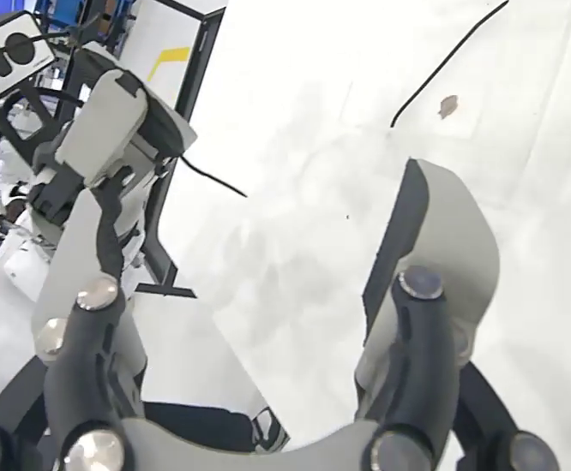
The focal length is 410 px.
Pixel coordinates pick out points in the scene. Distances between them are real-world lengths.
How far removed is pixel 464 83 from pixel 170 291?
3.152 feet

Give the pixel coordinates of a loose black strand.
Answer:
(443, 63)

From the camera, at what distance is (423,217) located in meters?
0.093

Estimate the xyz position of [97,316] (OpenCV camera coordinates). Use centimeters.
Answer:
(-3.8, 1.7, 8.3)

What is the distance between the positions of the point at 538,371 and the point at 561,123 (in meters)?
0.110

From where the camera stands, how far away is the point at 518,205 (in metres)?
0.204

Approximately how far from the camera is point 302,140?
357 millimetres

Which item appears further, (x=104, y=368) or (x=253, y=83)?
(x=253, y=83)

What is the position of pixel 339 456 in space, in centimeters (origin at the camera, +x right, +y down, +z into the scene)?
(0.7, 3.3, 6.8)

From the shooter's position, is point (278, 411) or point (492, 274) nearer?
point (492, 274)

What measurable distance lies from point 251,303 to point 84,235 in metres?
0.281

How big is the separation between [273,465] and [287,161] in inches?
12.40

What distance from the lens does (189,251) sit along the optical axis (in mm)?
504

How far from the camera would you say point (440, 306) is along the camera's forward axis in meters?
0.085

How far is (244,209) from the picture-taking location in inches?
16.35

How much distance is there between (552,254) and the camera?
0.190 meters

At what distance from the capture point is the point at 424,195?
9.6 cm

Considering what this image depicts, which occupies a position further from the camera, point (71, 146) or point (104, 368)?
point (71, 146)
